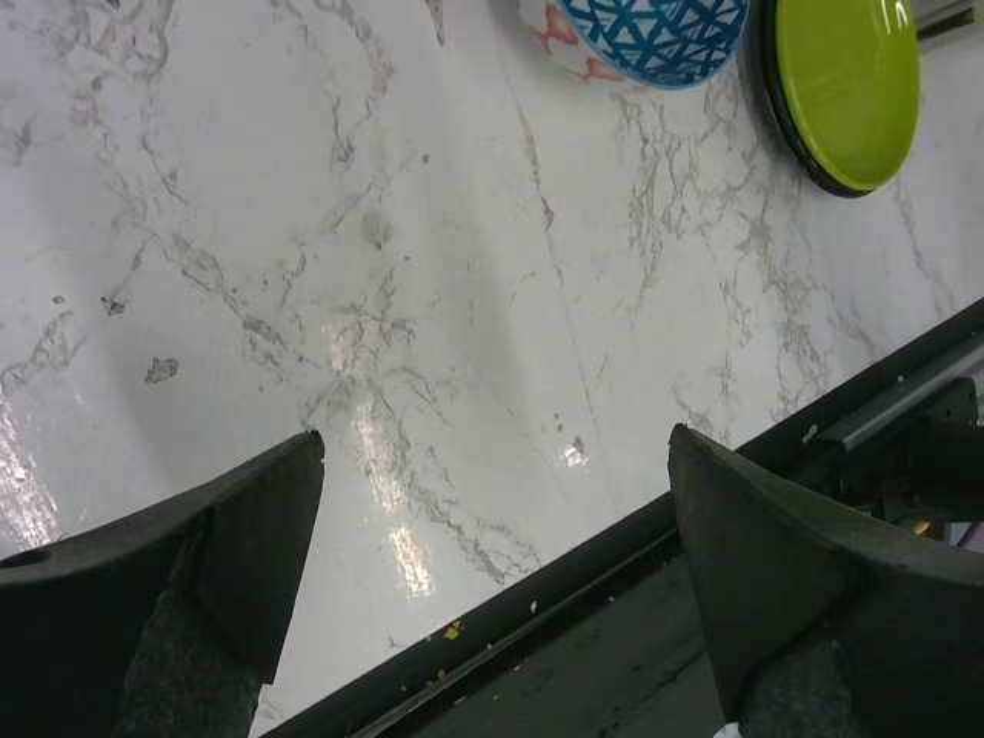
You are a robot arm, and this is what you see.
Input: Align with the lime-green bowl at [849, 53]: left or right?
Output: right
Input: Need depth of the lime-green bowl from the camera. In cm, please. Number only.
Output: 37.5
